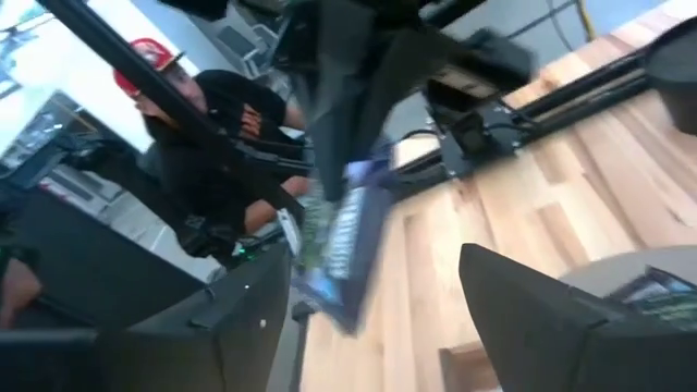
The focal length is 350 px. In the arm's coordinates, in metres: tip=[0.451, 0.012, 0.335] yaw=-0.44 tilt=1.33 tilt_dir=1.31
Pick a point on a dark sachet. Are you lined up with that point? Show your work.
Dark sachet: at (347, 245)
Spot straight below the gripper: below the picture
Offset right in the picture ≈ -0.020 m
Offset up in the picture ≈ 0.025 m
Picture right, in the arm's axes = (cos(yaw), sin(yaw)) = (cos(-0.44), sin(-0.44)) = (0.905, -0.426)
Picture up, in the arm's axes = (-sin(yaw), cos(yaw)) = (0.426, 0.905)
Move = offset right × picture right + offset up × picture up = -0.020 × (0.905, -0.426) + 0.025 × (0.426, 0.905) = (-0.007, 0.031) m
Goal = tip + move = (0.451, 0.012) + (-0.007, 0.031) = (0.444, 0.043) m
Distance to move = √((-0.007)² + 0.031²) = 0.032 m
Lined up (within 0.02 m)? 0.032 ≥ 0.02, so no
